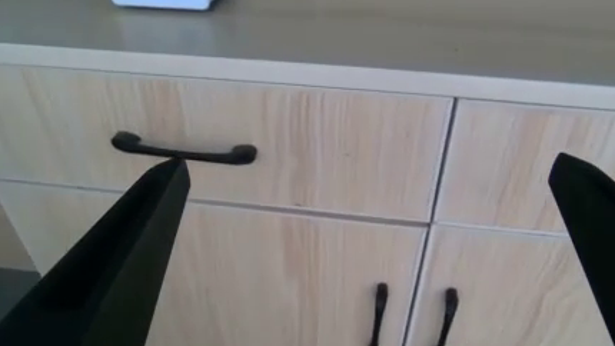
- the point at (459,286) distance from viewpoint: 48.3 centimeters
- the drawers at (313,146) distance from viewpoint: 39.2 centimeters
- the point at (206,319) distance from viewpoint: 57.7 centimeters
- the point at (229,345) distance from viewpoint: 60.2 centimeters
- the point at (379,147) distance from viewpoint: 38.4 centimeters
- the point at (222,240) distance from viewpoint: 48.6 centimeters
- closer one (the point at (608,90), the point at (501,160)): The point at (608,90)
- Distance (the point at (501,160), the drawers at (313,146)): 15.6 centimeters
